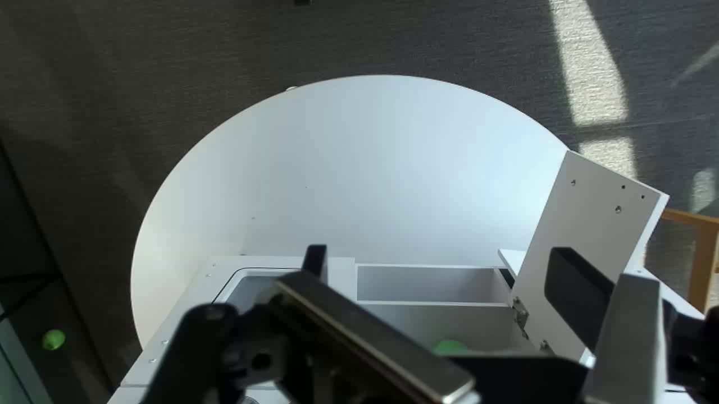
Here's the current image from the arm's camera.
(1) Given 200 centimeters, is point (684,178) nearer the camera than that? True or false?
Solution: true
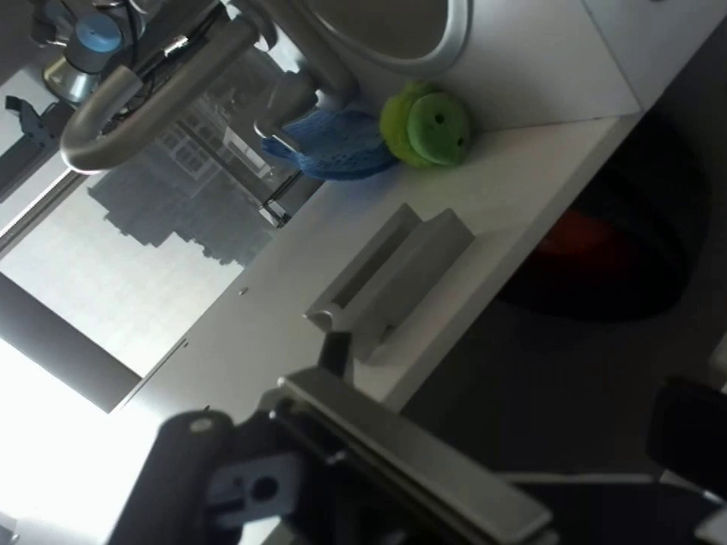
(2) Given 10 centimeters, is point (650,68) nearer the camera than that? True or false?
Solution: false
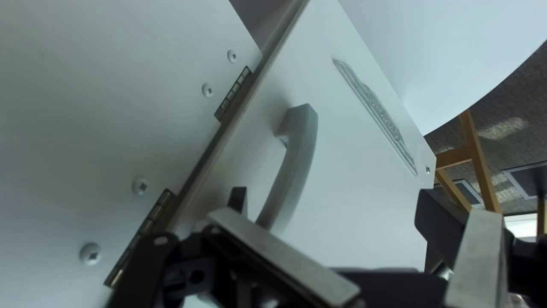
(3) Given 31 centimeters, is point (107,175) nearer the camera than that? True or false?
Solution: true
